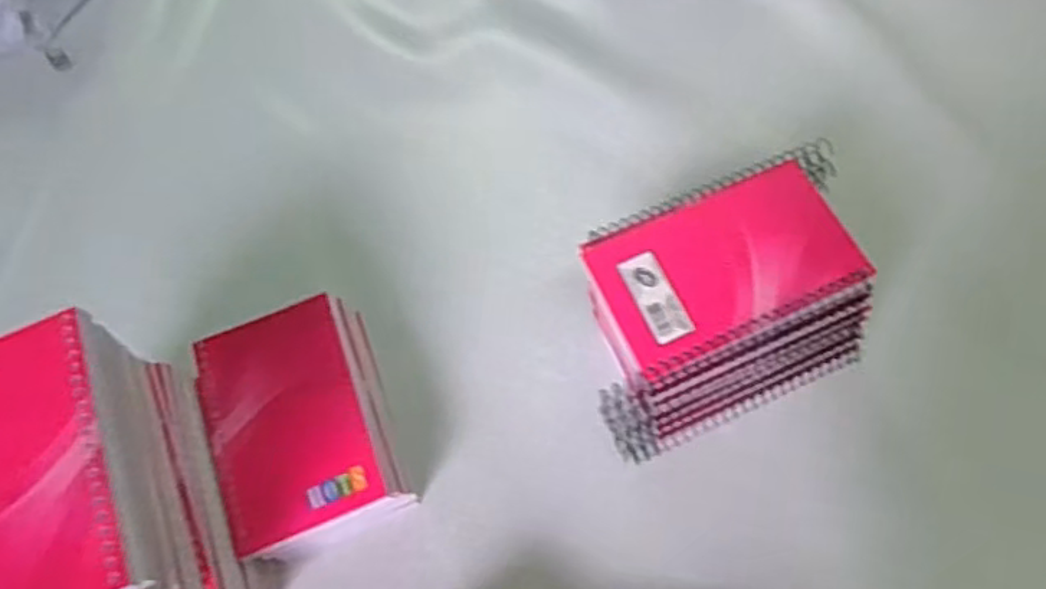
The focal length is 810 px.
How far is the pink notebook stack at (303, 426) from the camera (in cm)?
45.7
